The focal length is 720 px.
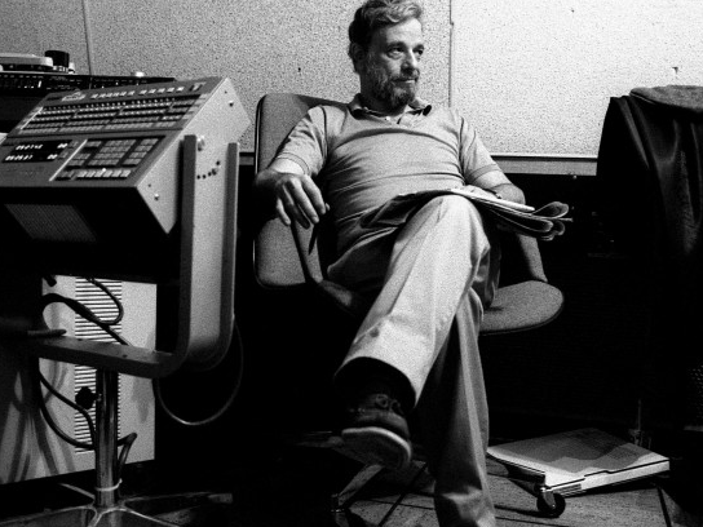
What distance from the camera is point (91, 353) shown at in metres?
1.16

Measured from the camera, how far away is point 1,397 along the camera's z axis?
1.39 meters

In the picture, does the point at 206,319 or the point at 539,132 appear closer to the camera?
the point at 206,319

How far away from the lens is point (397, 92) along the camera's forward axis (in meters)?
1.78

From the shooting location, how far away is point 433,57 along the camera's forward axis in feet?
6.42

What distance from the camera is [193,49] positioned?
84.0 inches

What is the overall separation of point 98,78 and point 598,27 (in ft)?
4.05

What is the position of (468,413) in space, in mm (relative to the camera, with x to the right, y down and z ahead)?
(194, 250, 1198)

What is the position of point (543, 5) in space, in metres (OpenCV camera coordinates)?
(0.50, -0.68, 1.89)

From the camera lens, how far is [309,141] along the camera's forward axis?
166 centimetres

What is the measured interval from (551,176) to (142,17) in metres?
1.28

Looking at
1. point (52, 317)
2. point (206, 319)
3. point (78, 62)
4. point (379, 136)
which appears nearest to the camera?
point (206, 319)

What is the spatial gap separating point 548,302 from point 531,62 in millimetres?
745

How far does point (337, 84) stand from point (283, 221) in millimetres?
831

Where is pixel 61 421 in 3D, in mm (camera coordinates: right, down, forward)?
(-588, 321, 1478)

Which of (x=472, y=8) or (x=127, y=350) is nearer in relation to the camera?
(x=127, y=350)

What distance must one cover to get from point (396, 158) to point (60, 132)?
0.77 m

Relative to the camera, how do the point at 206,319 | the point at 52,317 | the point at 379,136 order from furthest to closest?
the point at 379,136
the point at 52,317
the point at 206,319

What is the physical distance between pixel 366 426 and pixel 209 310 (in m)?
0.30

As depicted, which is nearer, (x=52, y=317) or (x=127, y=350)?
(x=127, y=350)

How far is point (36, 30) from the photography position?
7.36 feet

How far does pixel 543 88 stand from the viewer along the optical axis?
1902 millimetres

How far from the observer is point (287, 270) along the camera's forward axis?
152 cm
